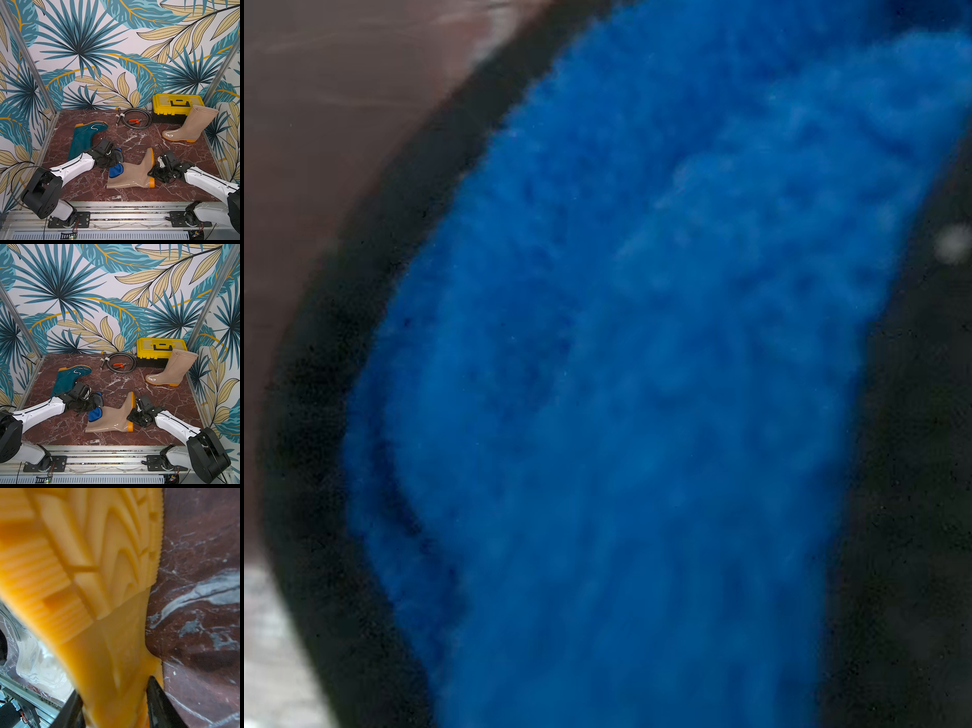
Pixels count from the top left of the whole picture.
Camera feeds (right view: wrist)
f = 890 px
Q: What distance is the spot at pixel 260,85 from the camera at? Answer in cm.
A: I'd say 12.6 centimeters.
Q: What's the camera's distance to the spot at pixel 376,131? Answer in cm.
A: I'd estimate 13.0 centimeters.
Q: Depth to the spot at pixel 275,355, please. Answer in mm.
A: Close to 127 millimeters.
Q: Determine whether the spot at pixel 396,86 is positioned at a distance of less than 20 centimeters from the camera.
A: yes
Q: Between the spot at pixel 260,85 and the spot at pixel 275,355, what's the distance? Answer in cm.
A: Around 3.4 centimeters.
